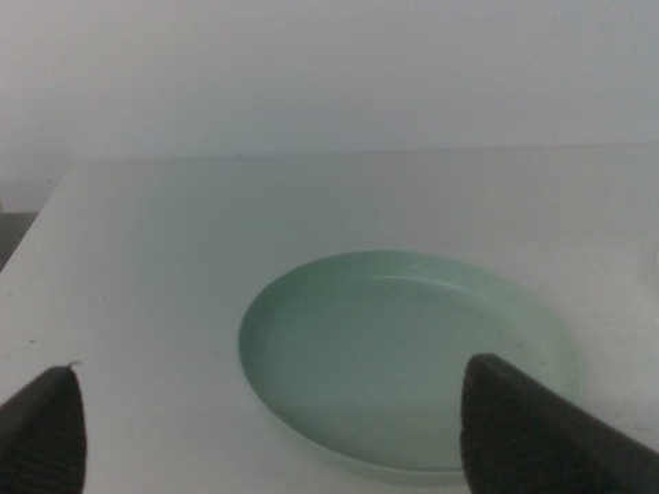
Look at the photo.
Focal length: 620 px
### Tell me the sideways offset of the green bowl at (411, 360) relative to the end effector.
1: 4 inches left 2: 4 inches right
2: 4 inches right

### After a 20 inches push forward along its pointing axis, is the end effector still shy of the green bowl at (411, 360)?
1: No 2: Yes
1: No

